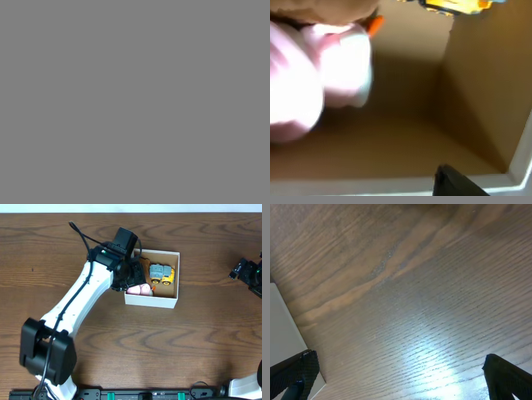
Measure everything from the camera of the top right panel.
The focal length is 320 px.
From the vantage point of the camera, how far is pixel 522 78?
0.697 ft

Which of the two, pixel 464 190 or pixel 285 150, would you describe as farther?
pixel 285 150

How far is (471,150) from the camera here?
0.785ft

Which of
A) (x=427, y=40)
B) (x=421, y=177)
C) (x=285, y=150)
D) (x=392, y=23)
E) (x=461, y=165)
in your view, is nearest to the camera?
(x=285, y=150)

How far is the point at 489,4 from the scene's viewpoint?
21.2cm

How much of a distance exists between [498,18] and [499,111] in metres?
0.064

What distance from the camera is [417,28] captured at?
0.251 m

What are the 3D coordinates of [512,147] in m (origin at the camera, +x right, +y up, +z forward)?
(0.067, -0.030, 0.215)

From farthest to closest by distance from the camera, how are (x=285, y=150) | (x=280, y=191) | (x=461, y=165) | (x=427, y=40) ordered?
(x=427, y=40), (x=461, y=165), (x=285, y=150), (x=280, y=191)

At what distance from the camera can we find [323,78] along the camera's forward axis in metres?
0.173

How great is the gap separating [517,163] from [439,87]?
8.7 cm

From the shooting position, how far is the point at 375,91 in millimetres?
250

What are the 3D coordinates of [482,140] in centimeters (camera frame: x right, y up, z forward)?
(5.4, -2.8, 23.3)

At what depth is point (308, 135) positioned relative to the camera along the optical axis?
0.611 ft

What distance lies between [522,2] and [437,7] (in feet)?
0.174

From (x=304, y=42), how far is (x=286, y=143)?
57 millimetres

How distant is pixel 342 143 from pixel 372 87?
0.067 metres

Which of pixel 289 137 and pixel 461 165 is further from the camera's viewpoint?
pixel 461 165

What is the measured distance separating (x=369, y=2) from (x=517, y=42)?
0.115m

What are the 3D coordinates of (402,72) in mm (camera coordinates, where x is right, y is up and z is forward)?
(1, 21, 258)

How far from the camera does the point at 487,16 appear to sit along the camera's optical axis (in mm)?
238

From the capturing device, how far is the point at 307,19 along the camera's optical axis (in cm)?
14.7

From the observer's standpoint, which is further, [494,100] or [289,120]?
[494,100]
